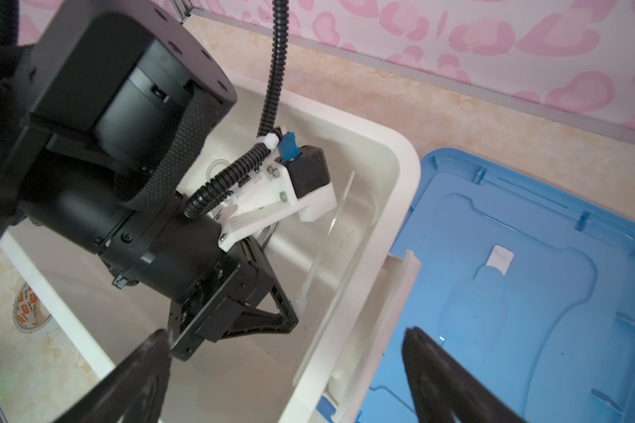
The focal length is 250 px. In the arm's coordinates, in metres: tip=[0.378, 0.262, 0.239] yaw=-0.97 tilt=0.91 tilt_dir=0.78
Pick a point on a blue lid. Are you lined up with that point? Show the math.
Blue lid: at (541, 328)
Where the gripper would land if lowered vertically: (325, 327)
Error right in the picture: about 0.216 m
Error up in the picture: about -0.001 m
Picture right, in the arm's axes = (cos(yaw), sin(yaw)) = (cos(-0.97), sin(-0.97)) = (0.565, -0.825)
Picture up, in the arm's axes = (-sin(yaw), cos(yaw)) = (0.825, 0.565)
Move = error right * picture right + error up * picture up = 0.216 * (0.565, -0.825) + (-0.001) * (0.825, 0.565) = (0.121, -0.179) m
Target = tip + move = (0.378, 0.262) + (0.121, -0.179) = (0.499, 0.083) m
Length of the move = sqrt(0.121^2 + (-0.179)^2) = 0.216 m
Lined up (within 0.02 m)? 0.216 >= 0.02, so no
